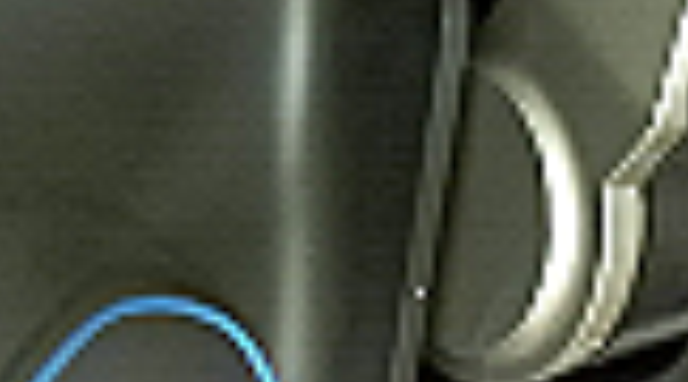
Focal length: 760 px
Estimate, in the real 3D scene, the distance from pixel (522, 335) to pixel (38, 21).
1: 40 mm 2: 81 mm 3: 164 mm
3: 164 mm
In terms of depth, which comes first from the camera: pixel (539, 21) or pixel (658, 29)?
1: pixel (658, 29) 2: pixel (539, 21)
1: pixel (658, 29)
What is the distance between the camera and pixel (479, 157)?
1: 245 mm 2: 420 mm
1: 245 mm
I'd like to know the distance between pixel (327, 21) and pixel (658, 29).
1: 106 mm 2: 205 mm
1: 106 mm
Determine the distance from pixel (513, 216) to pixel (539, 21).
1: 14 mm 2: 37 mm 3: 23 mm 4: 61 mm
4: 61 mm
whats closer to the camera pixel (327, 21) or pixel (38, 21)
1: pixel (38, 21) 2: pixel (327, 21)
1: pixel (38, 21)
